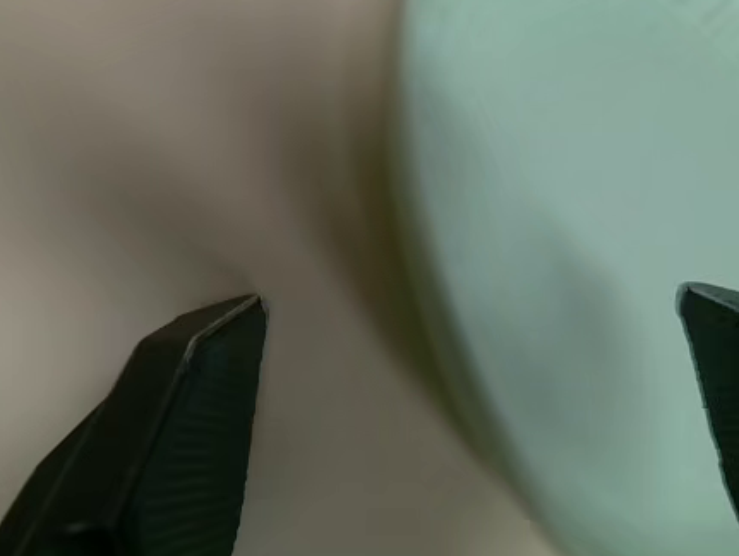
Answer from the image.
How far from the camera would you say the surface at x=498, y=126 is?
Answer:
13.5cm
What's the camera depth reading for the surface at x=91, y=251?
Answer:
9.7cm
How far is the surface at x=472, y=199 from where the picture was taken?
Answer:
12.5cm
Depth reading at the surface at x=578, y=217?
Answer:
14.0cm
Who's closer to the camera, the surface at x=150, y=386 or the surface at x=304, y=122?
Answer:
the surface at x=150, y=386
